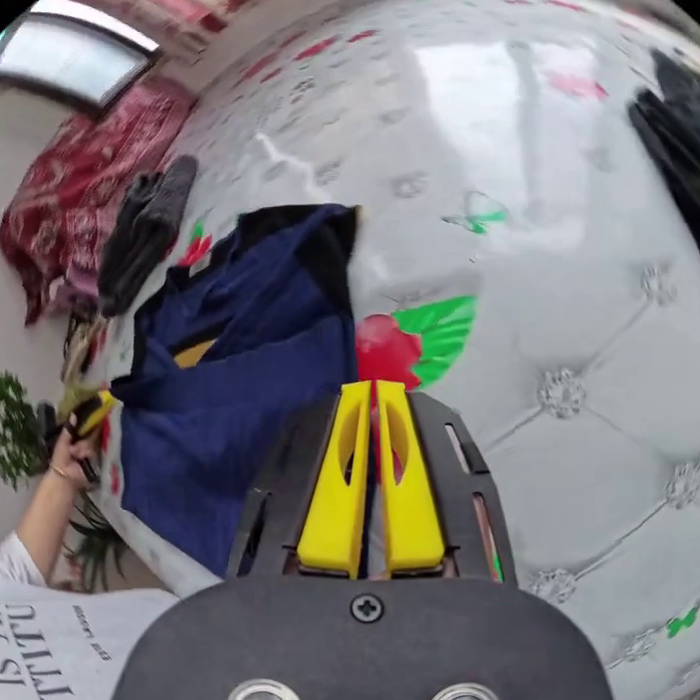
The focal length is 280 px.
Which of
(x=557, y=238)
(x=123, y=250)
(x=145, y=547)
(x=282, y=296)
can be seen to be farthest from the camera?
(x=123, y=250)

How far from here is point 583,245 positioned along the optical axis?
0.652 feet

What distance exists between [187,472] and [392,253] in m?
0.415

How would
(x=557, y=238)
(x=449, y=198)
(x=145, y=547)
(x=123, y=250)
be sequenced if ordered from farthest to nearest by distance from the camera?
(x=123, y=250) > (x=145, y=547) > (x=449, y=198) > (x=557, y=238)

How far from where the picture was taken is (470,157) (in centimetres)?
27.9

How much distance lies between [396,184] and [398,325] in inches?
7.49

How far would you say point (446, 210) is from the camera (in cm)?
27.6

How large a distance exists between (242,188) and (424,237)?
44.4cm

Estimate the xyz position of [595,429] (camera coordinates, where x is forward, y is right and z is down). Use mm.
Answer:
(161, 193, 55)

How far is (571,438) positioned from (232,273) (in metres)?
0.486

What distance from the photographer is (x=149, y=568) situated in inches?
17.27

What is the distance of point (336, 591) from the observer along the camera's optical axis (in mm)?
41

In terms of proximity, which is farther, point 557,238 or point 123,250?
point 123,250

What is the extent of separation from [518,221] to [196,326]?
1.614ft

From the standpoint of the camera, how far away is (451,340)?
0.783ft

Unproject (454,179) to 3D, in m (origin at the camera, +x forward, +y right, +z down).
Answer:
(0.282, 0.117, -0.199)

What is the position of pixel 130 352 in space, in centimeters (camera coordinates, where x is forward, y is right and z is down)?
(64.7, -61.0, -1.3)

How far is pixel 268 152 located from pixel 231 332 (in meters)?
0.421

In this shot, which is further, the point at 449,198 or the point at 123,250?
the point at 123,250

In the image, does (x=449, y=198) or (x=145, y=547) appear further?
(x=145, y=547)

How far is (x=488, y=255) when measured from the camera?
242 millimetres

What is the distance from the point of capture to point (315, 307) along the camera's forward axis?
0.310 metres

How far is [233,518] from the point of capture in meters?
0.308
